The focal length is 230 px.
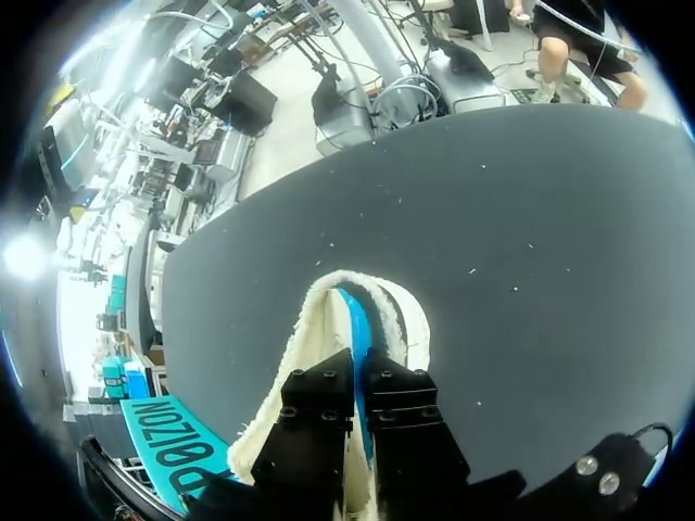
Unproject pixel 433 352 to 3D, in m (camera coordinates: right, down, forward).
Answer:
(0.051, 0.055, 0.137)

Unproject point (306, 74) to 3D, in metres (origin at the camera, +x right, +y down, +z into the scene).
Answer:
(-0.473, -1.847, 1.566)

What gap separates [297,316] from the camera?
0.194 m

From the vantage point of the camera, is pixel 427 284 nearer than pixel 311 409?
No

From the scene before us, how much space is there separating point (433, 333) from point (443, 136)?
153 millimetres

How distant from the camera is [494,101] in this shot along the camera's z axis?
54.0 cm

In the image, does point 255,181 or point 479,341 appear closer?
point 479,341

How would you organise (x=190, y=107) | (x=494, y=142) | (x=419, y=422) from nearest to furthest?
1. (x=419, y=422)
2. (x=494, y=142)
3. (x=190, y=107)

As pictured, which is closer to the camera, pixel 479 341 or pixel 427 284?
pixel 479 341

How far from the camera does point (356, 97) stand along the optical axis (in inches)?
30.60

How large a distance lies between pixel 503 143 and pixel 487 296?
0.389ft

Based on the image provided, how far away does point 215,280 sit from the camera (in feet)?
0.902

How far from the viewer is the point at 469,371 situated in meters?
0.124

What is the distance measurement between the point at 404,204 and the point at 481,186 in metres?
0.060

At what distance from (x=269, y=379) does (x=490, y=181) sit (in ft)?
0.855

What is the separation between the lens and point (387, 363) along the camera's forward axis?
0.090 m

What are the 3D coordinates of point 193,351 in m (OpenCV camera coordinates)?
(-0.273, 0.140, 0.294)

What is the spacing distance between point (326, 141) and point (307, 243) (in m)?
0.794

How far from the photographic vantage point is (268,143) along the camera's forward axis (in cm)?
154.0

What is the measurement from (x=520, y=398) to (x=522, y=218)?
120 mm

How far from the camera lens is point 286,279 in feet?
0.680

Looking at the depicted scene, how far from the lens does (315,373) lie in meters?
0.082

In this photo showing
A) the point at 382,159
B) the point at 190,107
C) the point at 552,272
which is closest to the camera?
the point at 552,272
